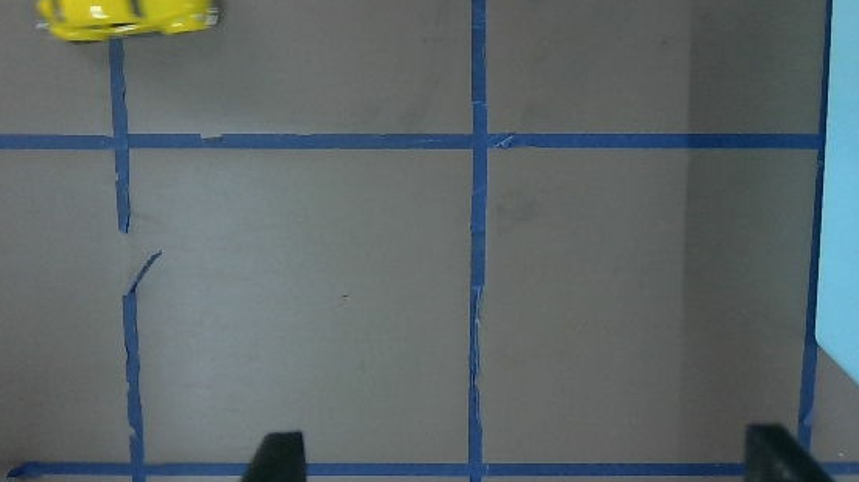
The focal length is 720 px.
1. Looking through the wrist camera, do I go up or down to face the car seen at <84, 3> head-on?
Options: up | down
up
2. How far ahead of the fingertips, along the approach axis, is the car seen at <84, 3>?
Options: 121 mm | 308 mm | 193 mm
308 mm
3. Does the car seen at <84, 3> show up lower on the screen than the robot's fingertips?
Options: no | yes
no
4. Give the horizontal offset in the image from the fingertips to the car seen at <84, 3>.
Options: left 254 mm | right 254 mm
left 254 mm
